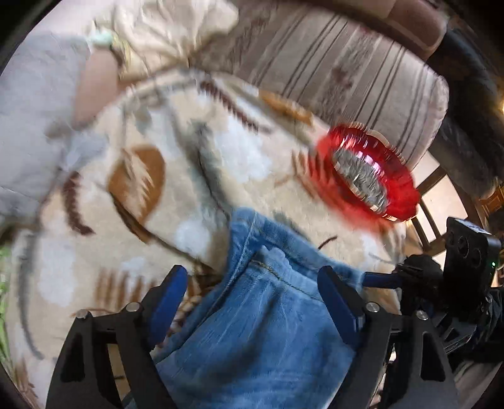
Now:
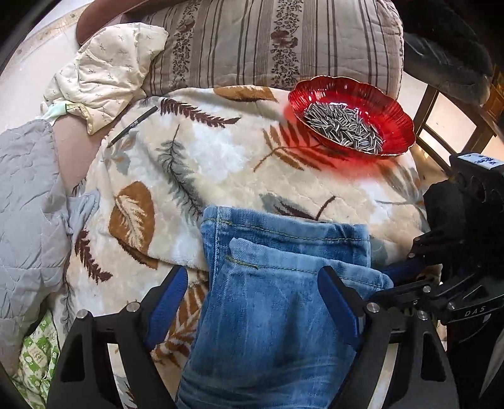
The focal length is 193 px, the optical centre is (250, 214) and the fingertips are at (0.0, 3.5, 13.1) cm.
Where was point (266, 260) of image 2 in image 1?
[284, 274]
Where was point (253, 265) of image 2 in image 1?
[277, 276]
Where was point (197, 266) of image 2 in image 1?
[202, 258]
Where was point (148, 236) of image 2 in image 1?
[150, 207]
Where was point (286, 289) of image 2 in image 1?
[286, 304]
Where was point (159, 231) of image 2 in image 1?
[165, 208]
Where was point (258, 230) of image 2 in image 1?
[282, 246]
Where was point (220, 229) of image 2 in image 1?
[253, 234]
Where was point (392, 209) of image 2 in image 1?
[379, 264]
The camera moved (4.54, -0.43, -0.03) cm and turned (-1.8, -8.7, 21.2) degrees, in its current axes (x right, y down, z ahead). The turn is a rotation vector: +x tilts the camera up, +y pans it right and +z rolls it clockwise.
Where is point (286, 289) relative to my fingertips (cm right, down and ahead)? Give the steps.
Same point in image 1: (286, 304)
Lens distortion: small
Without the rotation = (286, 304) rotated by (1.8, 8.7, -21.2) degrees = (347, 276)
Shift in x = 347 − 286 = 61 px
Pixels from centre = 347 − 250 = 97 px
Depth = (focal length × move right − pixels from centre × move ahead) ÷ shift = (193 × 4.54 − 97 × (-0.03)) ÷ 61 = (876.22 − (-2.91)) ÷ 61 = 879.13 ÷ 61 = 14.4 cm
Right of the camera ≈ 2.8 cm
Down from the camera ≈ 5.9 cm
From the fingertips = (right, down, depth) − fingertips = (2.8, 5.9, 14.4) − (0.0, 3.5, 13.1) = (2.8, 2.4, 1.3) cm
If I closed now, would that point be between the fingertips? no
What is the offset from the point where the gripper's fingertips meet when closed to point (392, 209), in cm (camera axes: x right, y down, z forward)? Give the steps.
Same point in image 1: (379, 264)
Lens distortion: too large to triangulate
Depth by eye ≈ 18.6 cm
Right of the camera ≈ 17.1 cm
Down from the camera ≈ -0.7 cm
From the fingertips = (right, down, depth) − fingertips = (17.1, -0.7, 18.6) − (0.0, 3.5, 13.1) = (17.1, -4.2, 5.5) cm
If I closed now, would that point be between the fingertips? no
